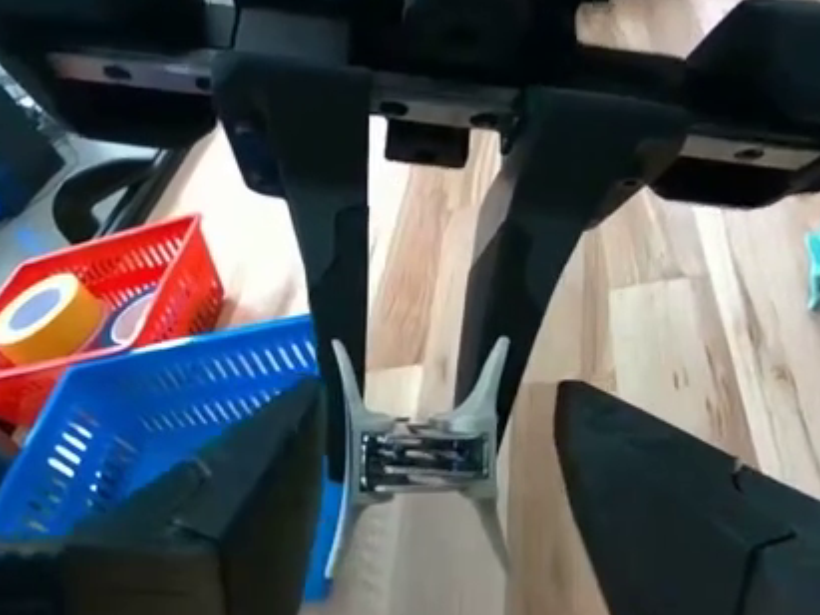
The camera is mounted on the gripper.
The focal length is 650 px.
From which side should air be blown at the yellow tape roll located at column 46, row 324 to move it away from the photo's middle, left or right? right
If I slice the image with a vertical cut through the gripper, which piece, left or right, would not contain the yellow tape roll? right
